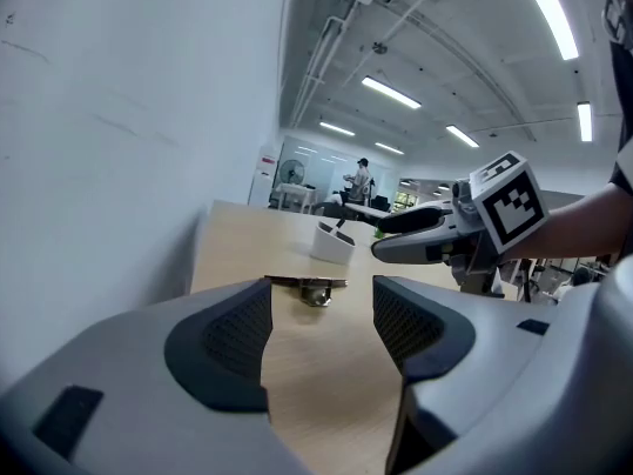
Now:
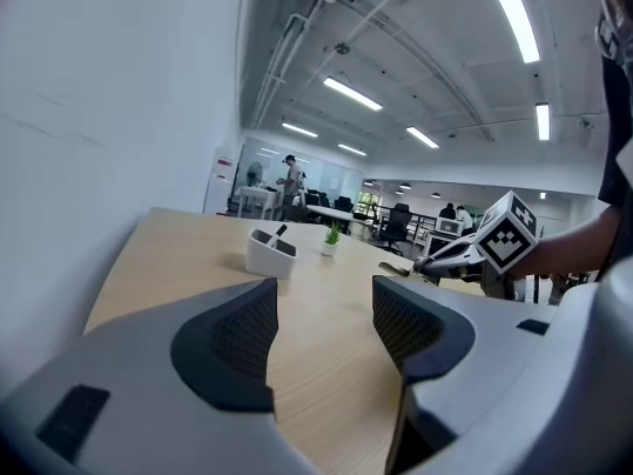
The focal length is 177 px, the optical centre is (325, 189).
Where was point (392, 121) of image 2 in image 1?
[431, 120]
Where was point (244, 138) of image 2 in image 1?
[283, 137]
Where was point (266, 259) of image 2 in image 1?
[331, 248]
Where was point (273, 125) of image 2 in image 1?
[310, 124]
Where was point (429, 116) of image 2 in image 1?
[469, 115]
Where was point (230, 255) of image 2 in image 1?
[292, 244]
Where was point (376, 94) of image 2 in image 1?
[414, 92]
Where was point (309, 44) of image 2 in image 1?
[346, 44]
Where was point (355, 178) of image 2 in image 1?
[392, 177]
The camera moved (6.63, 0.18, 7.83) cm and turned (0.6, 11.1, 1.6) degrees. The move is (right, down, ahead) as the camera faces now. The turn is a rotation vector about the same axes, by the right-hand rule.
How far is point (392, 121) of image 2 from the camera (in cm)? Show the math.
In image 1: (431, 120)
Lens distortion: too large to triangulate
Estimated depth: about 505.1 cm
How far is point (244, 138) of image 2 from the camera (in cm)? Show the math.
In image 1: (283, 137)
Lens distortion: small
With the camera's turn undone = (283, 137) rotated by (-0.6, -11.1, -1.6) degrees = (243, 137)
Parallax in x = 243 - 244 = -1 px, too small to triangulate
Estimated depth: about 476.3 cm
